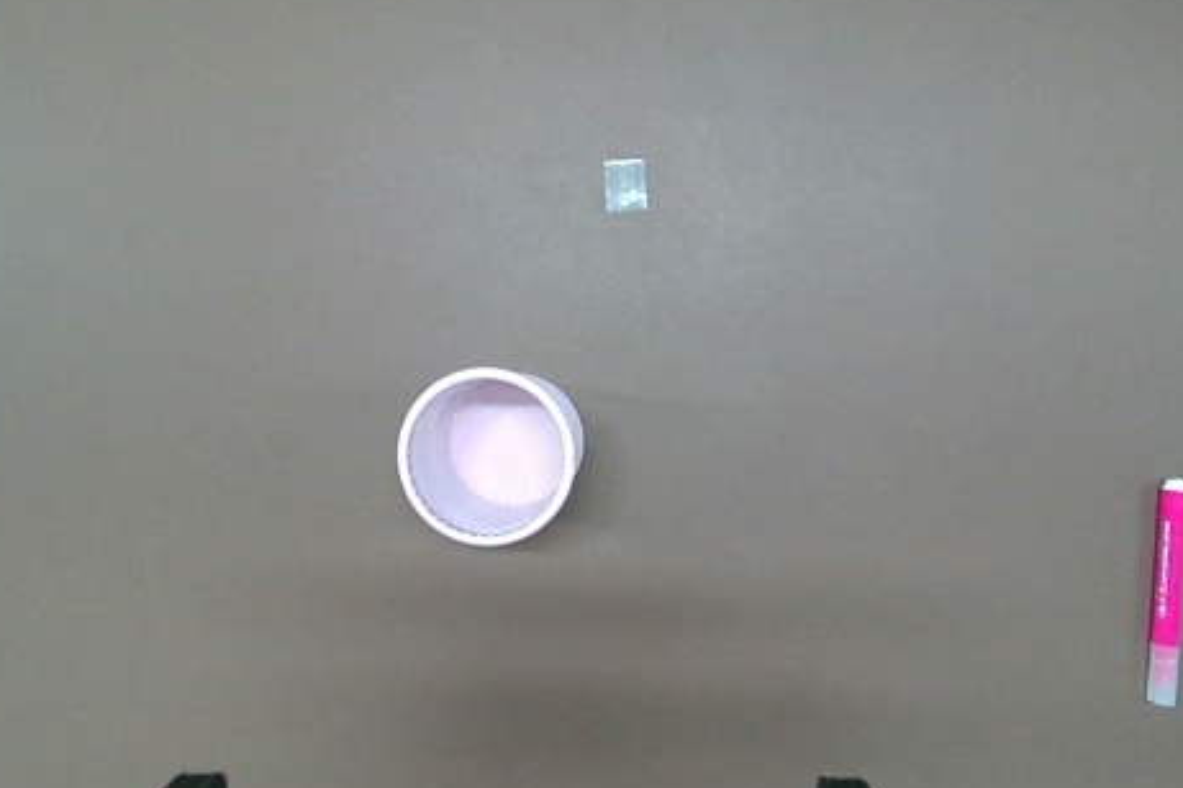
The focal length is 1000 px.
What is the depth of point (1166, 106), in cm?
54.1
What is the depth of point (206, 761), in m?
0.62
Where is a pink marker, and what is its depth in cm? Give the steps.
Position in the image: (1176, 504)
Endpoints: (1160, 704), (1177, 479)
Size in the image = sqrt((1177 - 1160)^2 + (704 - 479)^2) = 226 px
True size: about 13.3 cm
Depth = focal length * true size / size in the image = 1000 * 13.3 / 226 = 58.8 cm
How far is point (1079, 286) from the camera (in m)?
0.55
